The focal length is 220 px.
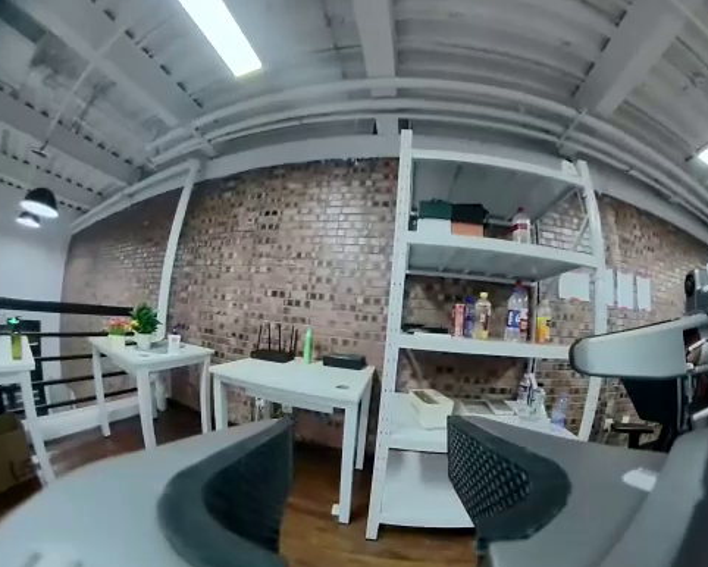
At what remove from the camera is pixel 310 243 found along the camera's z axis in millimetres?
1641

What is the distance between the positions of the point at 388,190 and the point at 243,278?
1312mm

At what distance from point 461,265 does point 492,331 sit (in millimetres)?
538

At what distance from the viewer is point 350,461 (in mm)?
791

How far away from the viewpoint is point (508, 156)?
4.721ft

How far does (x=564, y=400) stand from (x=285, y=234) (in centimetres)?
201.2

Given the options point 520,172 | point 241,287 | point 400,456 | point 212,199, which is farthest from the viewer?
point 212,199

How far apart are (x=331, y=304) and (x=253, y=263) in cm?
74.1

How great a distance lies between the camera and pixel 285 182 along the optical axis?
179.2cm

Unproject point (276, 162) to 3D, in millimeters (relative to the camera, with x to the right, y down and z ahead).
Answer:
(-688, -1079, 1850)

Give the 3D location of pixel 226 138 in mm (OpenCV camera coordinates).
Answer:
(-1140, -1309, 1720)

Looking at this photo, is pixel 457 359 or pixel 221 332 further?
pixel 221 332

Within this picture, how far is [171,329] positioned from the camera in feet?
6.037

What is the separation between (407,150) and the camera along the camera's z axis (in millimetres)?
922

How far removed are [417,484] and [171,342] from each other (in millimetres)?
1619

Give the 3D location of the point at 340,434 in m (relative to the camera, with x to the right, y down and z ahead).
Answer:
(-0.119, 1.057, 1.351)

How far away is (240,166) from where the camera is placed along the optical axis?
1945 mm

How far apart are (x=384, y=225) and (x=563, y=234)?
1.373 m

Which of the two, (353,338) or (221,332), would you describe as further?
(221,332)

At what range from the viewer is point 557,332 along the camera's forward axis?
3.737ft

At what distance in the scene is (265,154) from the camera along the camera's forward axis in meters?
1.901

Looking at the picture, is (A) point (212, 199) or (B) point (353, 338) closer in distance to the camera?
(B) point (353, 338)

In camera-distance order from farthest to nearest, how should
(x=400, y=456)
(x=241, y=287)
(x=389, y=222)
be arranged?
(x=241, y=287)
(x=389, y=222)
(x=400, y=456)
